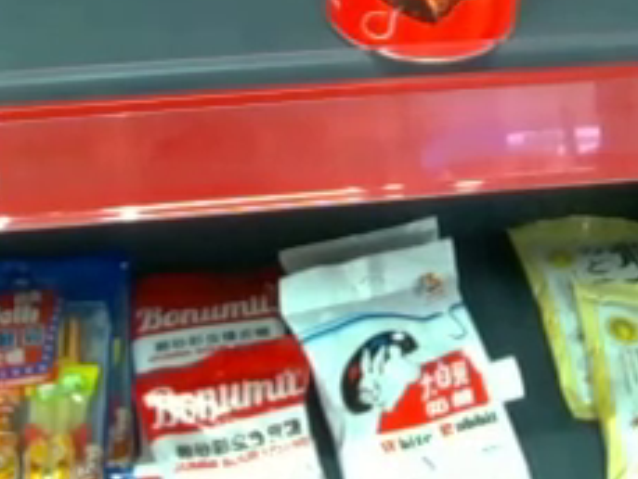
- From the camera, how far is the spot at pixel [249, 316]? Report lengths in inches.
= 27
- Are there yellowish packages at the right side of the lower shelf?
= Yes, there are.
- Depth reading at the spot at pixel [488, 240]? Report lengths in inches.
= 31
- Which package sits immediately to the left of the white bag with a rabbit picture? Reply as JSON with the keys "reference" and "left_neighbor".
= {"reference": "white bag with a rabbit picture", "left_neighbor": "red and white Bonumit bags"}
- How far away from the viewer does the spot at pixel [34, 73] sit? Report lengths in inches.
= 11
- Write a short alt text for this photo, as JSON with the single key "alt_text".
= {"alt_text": "Bags of packaged sweets and snacks on a dark store shelf beneath a shelf with a red front edge"}
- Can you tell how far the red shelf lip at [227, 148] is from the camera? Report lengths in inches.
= 11
